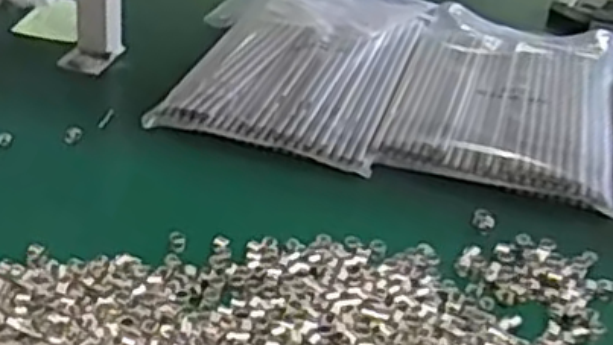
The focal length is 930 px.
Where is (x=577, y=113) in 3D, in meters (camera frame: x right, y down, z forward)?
(0.234, -0.051, 0.810)

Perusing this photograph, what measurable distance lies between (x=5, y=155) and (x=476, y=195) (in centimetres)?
35.7

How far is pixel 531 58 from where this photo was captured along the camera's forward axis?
90.5 cm

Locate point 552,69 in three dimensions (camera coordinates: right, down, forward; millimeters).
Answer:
(232, -97, 882)

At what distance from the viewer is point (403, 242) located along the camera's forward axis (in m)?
0.639

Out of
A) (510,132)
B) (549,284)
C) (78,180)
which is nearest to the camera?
(549,284)

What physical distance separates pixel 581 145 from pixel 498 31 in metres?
0.242

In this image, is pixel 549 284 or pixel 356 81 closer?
pixel 549 284

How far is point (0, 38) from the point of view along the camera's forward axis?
880 mm

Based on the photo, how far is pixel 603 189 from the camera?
0.716 m

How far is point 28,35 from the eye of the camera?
0.894 m

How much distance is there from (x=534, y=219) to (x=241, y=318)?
0.248 metres

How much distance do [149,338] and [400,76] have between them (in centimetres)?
40.2

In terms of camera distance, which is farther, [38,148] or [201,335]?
[38,148]

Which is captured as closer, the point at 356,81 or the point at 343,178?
the point at 343,178

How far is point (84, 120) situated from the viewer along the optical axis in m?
0.766

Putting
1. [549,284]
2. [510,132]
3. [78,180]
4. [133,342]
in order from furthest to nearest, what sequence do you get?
[510,132] → [78,180] → [549,284] → [133,342]

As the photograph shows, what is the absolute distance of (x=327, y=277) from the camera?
23.37 inches

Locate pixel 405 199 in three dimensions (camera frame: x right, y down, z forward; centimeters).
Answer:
(7.3, 2.0, 69.2)

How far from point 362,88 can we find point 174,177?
0.659 feet

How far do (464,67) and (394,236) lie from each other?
272mm

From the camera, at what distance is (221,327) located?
21.27 inches

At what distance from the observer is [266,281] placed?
586mm
